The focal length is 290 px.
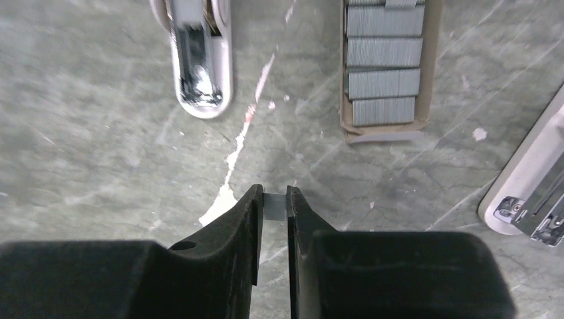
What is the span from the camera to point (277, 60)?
0.14 metres

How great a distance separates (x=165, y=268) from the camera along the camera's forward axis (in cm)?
3.9

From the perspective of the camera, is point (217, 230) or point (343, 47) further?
point (343, 47)

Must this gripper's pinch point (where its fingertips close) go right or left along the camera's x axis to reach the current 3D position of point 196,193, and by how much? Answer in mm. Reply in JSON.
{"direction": "left", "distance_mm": 48}

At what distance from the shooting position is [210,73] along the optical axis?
0.13 metres

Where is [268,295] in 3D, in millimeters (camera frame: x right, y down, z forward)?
(-13, 93, 194)

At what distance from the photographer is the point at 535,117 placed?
150 mm

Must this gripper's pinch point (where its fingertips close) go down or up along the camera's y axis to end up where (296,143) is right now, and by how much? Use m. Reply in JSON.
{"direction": "up", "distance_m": 0.027}

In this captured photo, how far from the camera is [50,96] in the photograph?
15.3 centimetres

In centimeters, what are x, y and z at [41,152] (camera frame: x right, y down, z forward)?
(-14.2, -0.3, 16.4)

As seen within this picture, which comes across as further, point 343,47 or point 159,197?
point 159,197

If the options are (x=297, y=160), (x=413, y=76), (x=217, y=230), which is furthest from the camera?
(x=297, y=160)

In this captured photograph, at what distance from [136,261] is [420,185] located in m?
0.16

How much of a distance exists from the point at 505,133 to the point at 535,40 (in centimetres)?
4.6

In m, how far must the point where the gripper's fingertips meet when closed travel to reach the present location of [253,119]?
0.04

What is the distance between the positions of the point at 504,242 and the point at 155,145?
21.5cm

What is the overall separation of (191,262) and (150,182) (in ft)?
0.47

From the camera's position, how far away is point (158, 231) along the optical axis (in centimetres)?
18.0

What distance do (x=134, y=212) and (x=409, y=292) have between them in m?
0.18

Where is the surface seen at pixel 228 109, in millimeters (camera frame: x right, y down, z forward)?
(-31, -26, 153)

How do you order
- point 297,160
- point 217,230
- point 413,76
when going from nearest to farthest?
point 217,230
point 413,76
point 297,160

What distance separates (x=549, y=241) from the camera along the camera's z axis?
13.9 cm

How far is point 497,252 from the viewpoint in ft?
0.58

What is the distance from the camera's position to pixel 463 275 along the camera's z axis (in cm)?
3.1

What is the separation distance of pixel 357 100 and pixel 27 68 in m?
0.17

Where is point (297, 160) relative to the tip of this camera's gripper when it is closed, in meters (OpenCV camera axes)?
(0.012, -0.017, 0.012)
